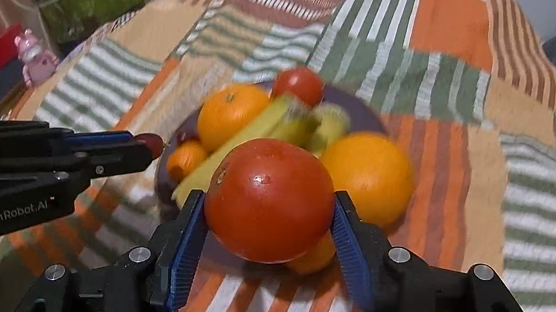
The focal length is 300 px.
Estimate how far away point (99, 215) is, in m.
0.22
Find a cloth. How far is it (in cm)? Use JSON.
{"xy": [425, 35], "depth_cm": 32.5}
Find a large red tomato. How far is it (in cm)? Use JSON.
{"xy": [268, 207], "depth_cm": 9.6}
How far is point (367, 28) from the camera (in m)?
0.36
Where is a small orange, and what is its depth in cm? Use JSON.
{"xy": [188, 156], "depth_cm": 22.0}
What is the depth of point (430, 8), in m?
0.35
